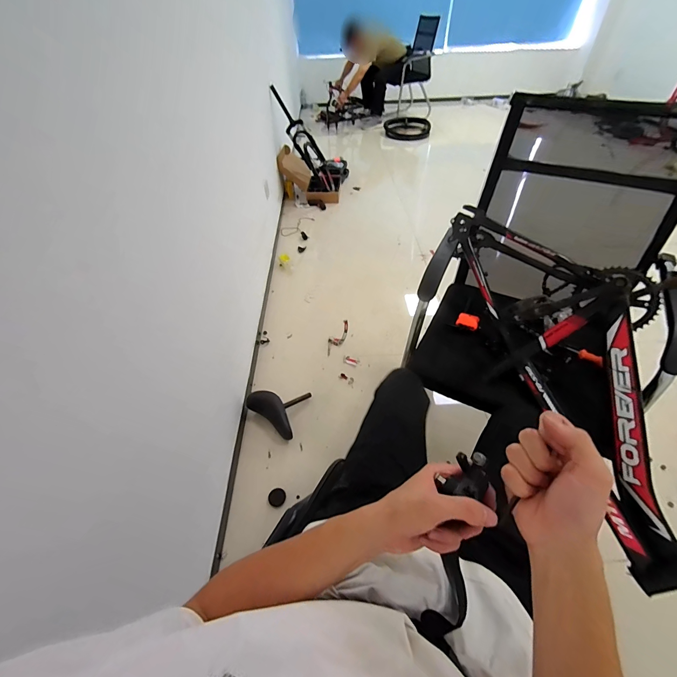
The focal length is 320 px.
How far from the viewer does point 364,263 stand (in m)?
1.899

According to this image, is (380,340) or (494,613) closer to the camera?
(494,613)

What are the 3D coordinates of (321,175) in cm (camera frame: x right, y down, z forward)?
(-13.0, -124.4, 247.3)

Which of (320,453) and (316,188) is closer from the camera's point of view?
(320,453)

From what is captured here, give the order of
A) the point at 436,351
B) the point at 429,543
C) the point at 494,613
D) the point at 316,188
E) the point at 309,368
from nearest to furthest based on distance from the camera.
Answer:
the point at 429,543
the point at 494,613
the point at 436,351
the point at 309,368
the point at 316,188

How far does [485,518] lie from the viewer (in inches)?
11.89

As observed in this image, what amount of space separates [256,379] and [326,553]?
41.95 inches

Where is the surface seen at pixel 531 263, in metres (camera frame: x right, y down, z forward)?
(0.514, -0.200, 0.862)

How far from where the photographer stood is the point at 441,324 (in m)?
0.908

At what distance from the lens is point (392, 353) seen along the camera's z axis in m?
1.433

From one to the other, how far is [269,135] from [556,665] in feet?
8.456

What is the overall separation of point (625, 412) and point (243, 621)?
74.0cm

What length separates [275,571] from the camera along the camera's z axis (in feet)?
1.106

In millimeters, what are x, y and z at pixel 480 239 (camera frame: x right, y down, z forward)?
(412, -289, 941)

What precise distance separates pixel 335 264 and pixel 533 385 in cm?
136.8

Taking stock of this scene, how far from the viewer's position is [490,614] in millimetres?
396

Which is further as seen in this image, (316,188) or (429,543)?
(316,188)

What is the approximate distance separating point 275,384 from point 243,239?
740 millimetres

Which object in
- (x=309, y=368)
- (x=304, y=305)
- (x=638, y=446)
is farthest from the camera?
(x=304, y=305)

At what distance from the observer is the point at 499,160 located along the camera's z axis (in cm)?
85.0

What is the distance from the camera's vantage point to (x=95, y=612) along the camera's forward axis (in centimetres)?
88.4

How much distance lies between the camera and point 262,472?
1.092 meters

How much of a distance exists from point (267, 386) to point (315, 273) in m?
0.803
